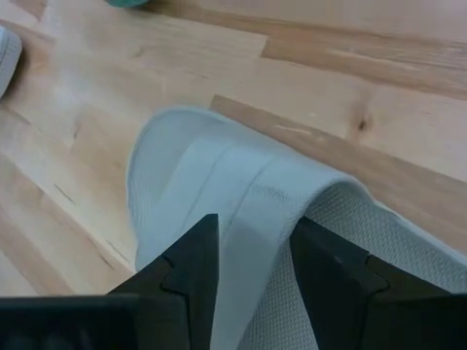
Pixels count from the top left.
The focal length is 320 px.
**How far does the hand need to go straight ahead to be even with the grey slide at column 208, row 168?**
About 4.4 cm, forward only.

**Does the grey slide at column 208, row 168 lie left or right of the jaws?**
The answer is left.

